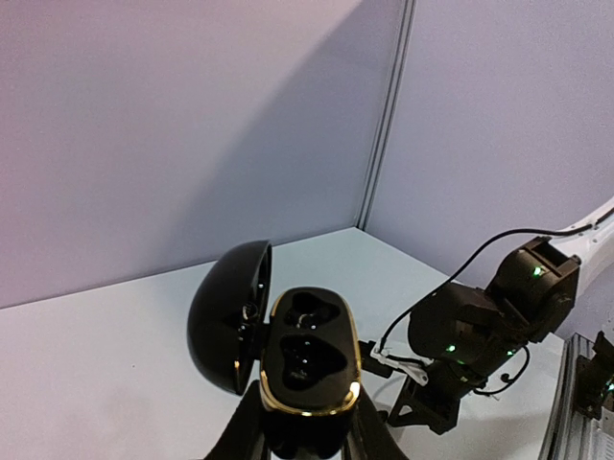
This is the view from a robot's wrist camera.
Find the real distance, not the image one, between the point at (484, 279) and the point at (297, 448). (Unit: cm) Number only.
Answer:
88.5
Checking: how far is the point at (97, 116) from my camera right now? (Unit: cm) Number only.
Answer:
40.6
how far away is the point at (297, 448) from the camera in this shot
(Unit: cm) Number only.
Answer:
6.4
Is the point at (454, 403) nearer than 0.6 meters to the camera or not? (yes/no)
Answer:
Yes.
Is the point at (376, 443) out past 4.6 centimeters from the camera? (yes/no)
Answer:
Yes.
